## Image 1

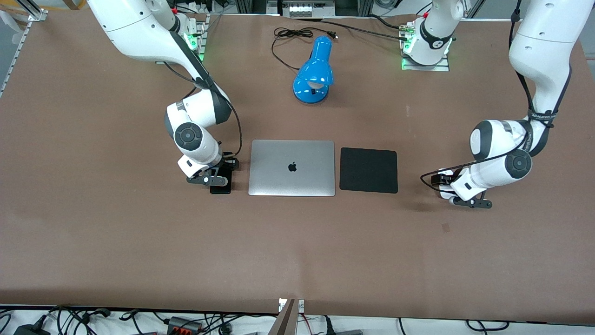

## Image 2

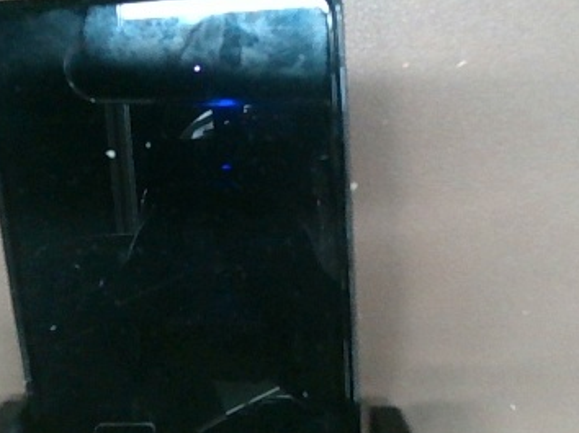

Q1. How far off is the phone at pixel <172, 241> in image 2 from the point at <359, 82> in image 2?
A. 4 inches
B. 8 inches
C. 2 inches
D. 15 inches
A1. C. 2 inches

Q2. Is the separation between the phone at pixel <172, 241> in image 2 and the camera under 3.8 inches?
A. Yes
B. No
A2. B. No

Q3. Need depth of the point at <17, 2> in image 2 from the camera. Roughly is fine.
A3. 4 inches

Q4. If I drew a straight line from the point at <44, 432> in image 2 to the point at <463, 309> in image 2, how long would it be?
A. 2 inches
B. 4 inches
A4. B. 4 inches

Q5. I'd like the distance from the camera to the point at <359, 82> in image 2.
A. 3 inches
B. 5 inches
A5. B. 5 inches

